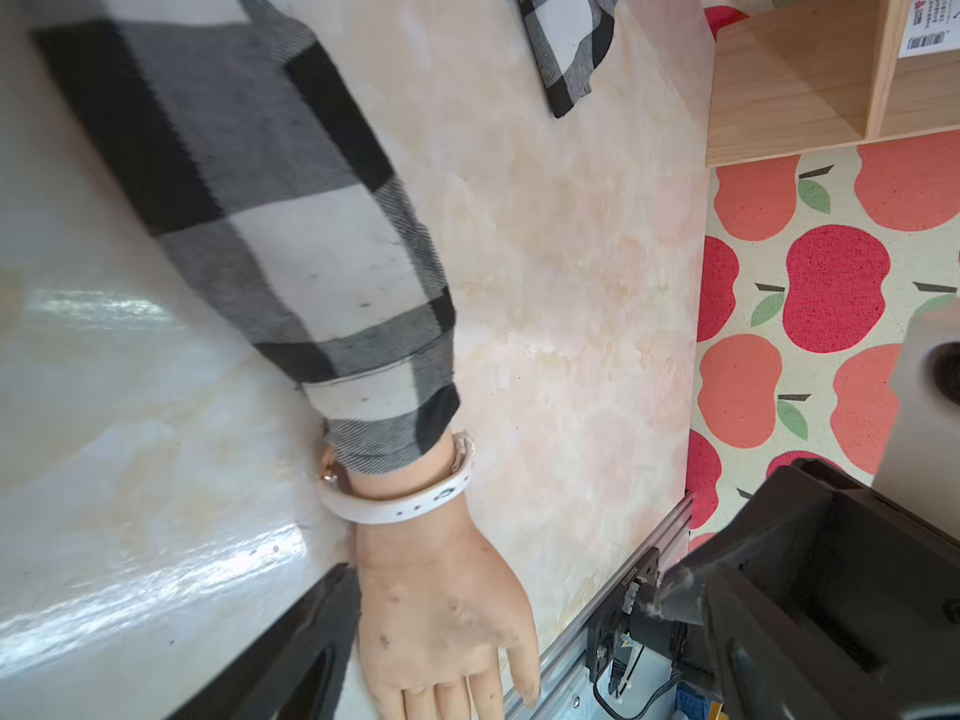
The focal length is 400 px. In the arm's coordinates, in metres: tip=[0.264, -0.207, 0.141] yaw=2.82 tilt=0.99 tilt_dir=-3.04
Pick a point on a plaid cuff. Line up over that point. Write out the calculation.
Plaid cuff: at (212, 103)
Going straight down, the gripper lands at: (289, 461)
Gap right in the picture ≈ -0.031 m
Gap up in the picture ≈ 0.110 m
Picture right, in the arm's axes = (cos(yaw), sin(yaw)) = (cos(2.82), sin(2.82)) = (-0.949, 0.316)
Picture up, in the arm's axes = (-sin(yaw), cos(yaw)) = (-0.316, -0.949)
Move = gap right · picture right + gap up · picture up = -0.031 · (-0.949, 0.316) + 0.110 · (-0.316, -0.949) = (-0.005, -0.114) m
Target = tip + move = (0.264, -0.207) + (-0.005, -0.114) = (0.259, -0.321) m
Distance to move = √((-0.005)² + (-0.114)²) = 0.114 m
Lined up to begin with (within 0.02 m)? 0.114 ≥ 0.02, so no
